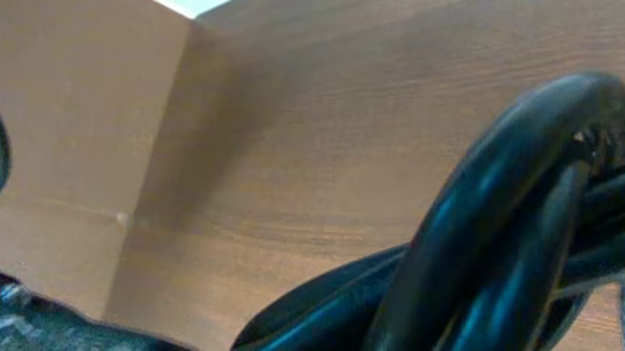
**Which is the far one, pixel column 202, row 142 or pixel column 508, row 185?**
pixel column 202, row 142

**Which is the far one, pixel column 418, row 124 or pixel column 4, row 213?**
pixel column 4, row 213

**Which is the far one, pixel column 89, row 113 or pixel column 564, row 229?**
pixel column 89, row 113

